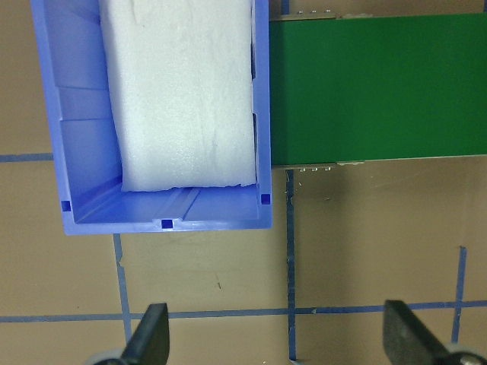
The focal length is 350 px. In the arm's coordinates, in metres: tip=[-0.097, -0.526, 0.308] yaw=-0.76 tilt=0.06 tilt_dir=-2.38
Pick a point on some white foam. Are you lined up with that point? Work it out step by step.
White foam: pixel (178, 53)
Spot straight below the gripper: (260, 213)
Offset right in the picture: about -0.087 m
Offset up in the picture: about 0.166 m
Picture right, in the arm's axes = (cos(yaw), sin(yaw)) = (cos(-0.76), sin(-0.76)) = (0.725, -0.689)
Picture up, in the arm's axes = (-sin(yaw), cos(yaw)) = (0.689, 0.725)
Move = offset right * picture right + offset up * picture up = -0.087 * (0.725, -0.689) + 0.166 * (0.689, 0.725) = (0.051, 0.180) m
Goal = tip + move = (-0.097, -0.526) + (0.051, 0.180) = (-0.046, -0.346) m
Length of the move = sqrt(0.051^2 + 0.180^2) = 0.187 m
Lined up (within 0.02 m)? 0.187 >= 0.02, so no
